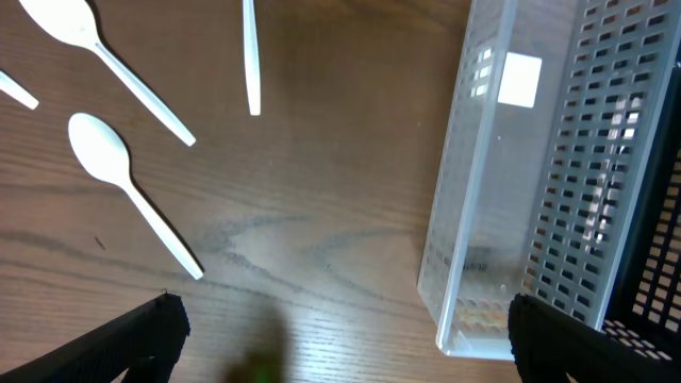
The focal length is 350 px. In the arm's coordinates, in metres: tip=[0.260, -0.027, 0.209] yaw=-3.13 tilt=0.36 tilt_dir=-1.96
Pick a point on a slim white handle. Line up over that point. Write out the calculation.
Slim white handle: at (135, 85)
Spot straight below the gripper: (307, 198)
Gap right in the picture ≈ -0.139 m
Gap up in the picture ≈ 0.096 m
Picture right, in the arm's axes = (cos(yaw), sin(yaw)) = (cos(-3.13), sin(-3.13)) = (-1.000, -0.012)
Picture up, in the arm's axes = (-sin(yaw), cos(yaw)) = (0.012, -1.000)
Move = gap right × picture right + gap up × picture up = -0.139 × (-1.000, -0.012) + 0.096 × (0.012, -1.000) = (0.140, -0.094) m
Goal = tip + move = (0.260, -0.027) + (0.140, -0.094) = (0.400, -0.121) m
Distance to move = √(0.140² + (-0.094)²) = 0.169 m
Already lined up (within 0.02 m)? 0.169 ≥ 0.02, so no
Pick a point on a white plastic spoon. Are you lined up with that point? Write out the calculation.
White plastic spoon: at (11, 86)
Spot straight below the gripper: (307, 198)
Gap right in the picture ≈ -0.231 m
Gap up in the picture ≈ 0.093 m
Picture right, in the arm's axes = (cos(yaw), sin(yaw)) = (cos(-3.13), sin(-3.13)) = (-1.000, -0.012)
Picture up, in the arm's axes = (-sin(yaw), cos(yaw)) = (0.012, -1.000)
Move = gap right × picture right + gap up × picture up = -0.231 × (-1.000, -0.012) + 0.093 × (0.012, -1.000) = (0.232, -0.090) m
Goal = tip + move = (0.260, -0.027) + (0.232, -0.090) = (0.492, -0.117) m
Distance to move = √(0.232² + (-0.090)²) = 0.249 m
Lined up (within 0.02 m)? 0.249 ≥ 0.02, so no
